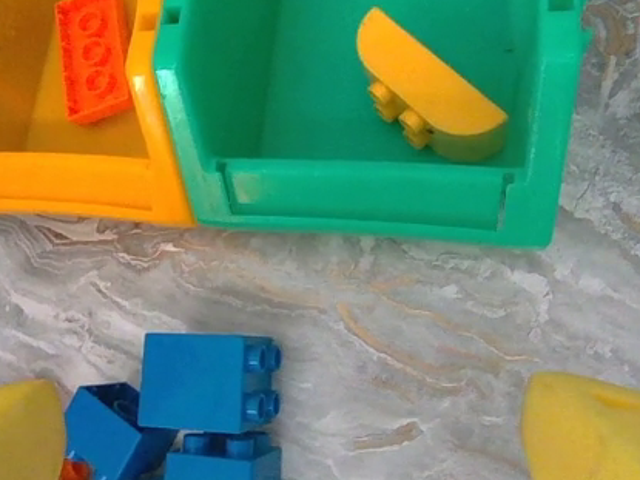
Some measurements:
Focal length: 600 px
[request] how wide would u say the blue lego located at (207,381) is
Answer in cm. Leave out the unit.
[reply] 3.1
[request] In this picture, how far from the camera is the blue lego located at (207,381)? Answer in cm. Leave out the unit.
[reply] 20.4
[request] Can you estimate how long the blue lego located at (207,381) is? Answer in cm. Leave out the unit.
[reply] 4.6
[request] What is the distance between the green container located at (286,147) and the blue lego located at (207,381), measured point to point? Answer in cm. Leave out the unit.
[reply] 9.7
